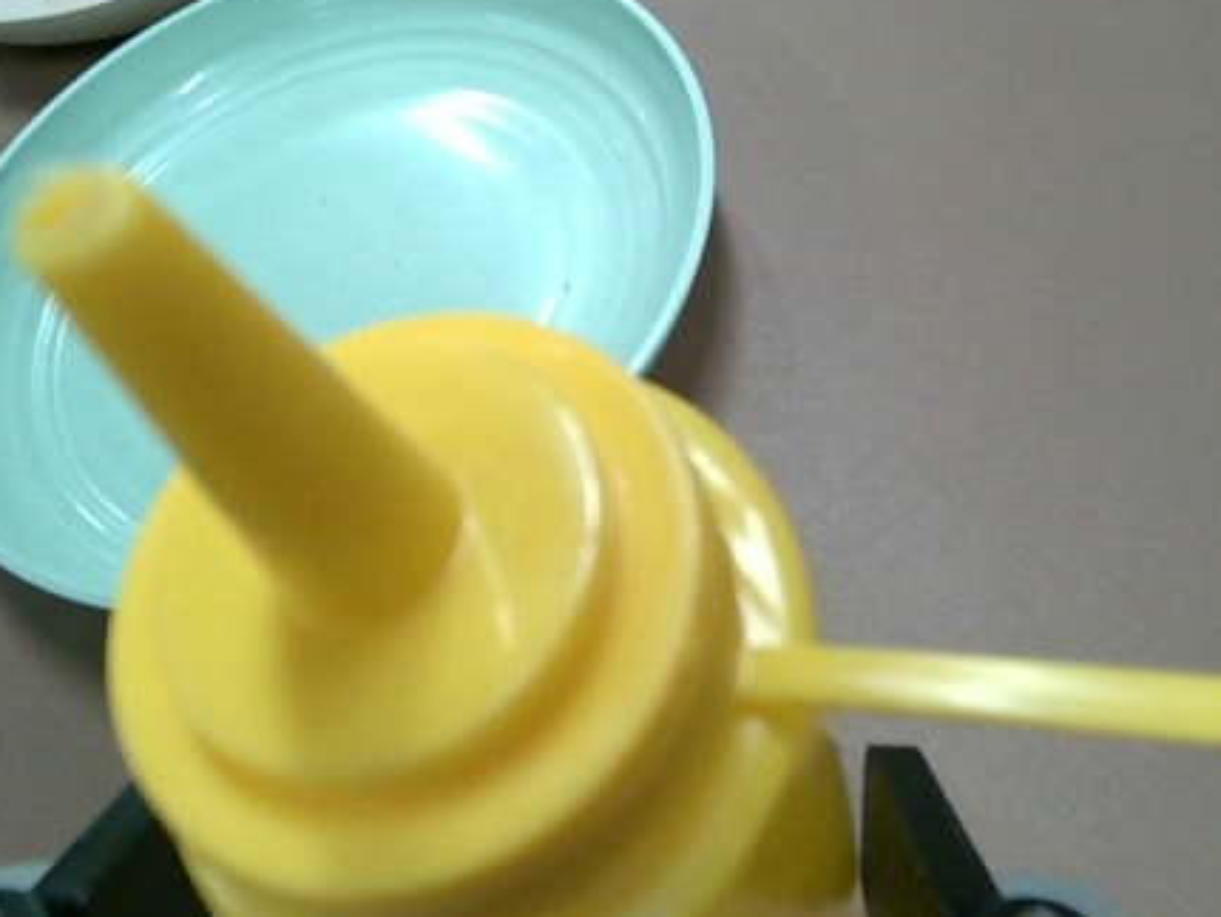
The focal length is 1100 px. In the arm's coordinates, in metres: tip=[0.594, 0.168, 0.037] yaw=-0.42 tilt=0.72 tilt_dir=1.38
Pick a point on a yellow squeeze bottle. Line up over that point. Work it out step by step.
Yellow squeeze bottle: pixel (455, 580)
Spot straight below the gripper: (613, 824)
Gap right in the image ≈ 0.023 m, after correcting for the viewing angle (in raw pixels, the point is left of the landing spot)
Gap up in the image ≈ -0.016 m, after correcting for the viewing angle (in raw pixels, the point is above the landing spot)
Image right, in the arm's axes = (cos(yaw), sin(yaw)) = (cos(-0.42), sin(-0.42)) = (0.913, -0.408)
Image up, in the arm's axes = (-sin(yaw), cos(yaw)) = (0.408, 0.913)
Move = gap right × image right + gap up × image up = 0.023 × (0.913, -0.408) + (-0.016) × (0.408, 0.913) = (0.014, -0.024) m
Target = tip + move = (0.594, 0.168) + (0.014, -0.024) = (0.608, 0.144) m
Distance to move = √(0.014² + (-0.024)²) = 0.028 m
Lined up before moving (within 0.02 m)? 0.028 ≥ 0.02, so no
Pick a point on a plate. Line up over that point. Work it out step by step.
Plate: pixel (424, 126)
Spot straight below the gripper: (613, 824)
Gap right in the image ≈ -0.050 m
Gap up in the image ≈ 0.180 m
Image right, in the arm's axes = (cos(yaw), sin(yaw)) = (cos(-0.42), sin(-0.42)) = (0.913, -0.408)
Image up, in the arm's axes = (-sin(yaw), cos(yaw)) = (0.408, 0.913)
Move = gap right × image right + gap up × image up = -0.050 × (0.913, -0.408) + 0.180 × (0.408, 0.913) = (0.028, 0.185) m
Target = tip + move = (0.594, 0.168) + (0.028, 0.185) = (0.622, 0.353) m
Distance to move = √(0.028² + 0.185²) = 0.187 m
Lined up before moving (within 0.02 m)? 0.187 ≥ 0.02, so no
